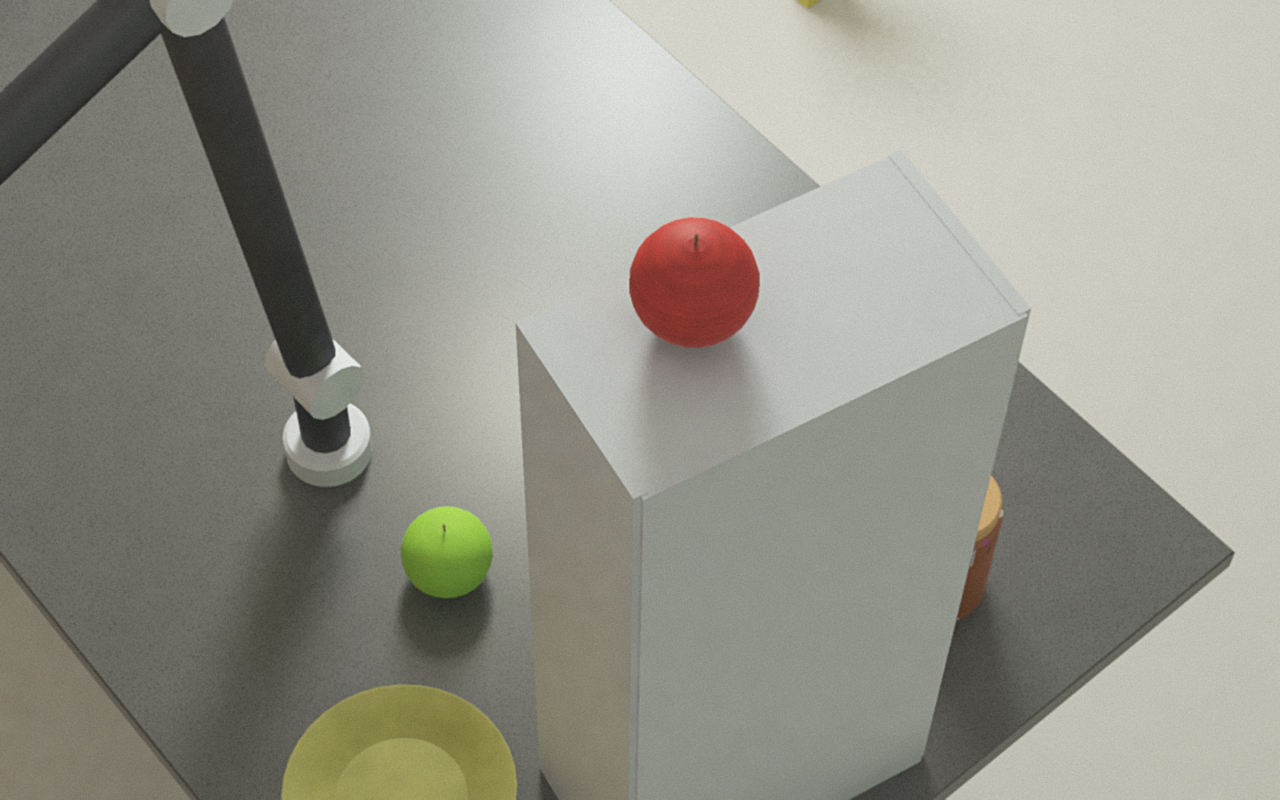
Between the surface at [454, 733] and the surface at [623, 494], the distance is 0.67 metres.
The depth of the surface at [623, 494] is 1.50 metres.
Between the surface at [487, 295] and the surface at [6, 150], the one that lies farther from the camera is the surface at [487, 295].
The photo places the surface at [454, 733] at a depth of 2.11 metres.
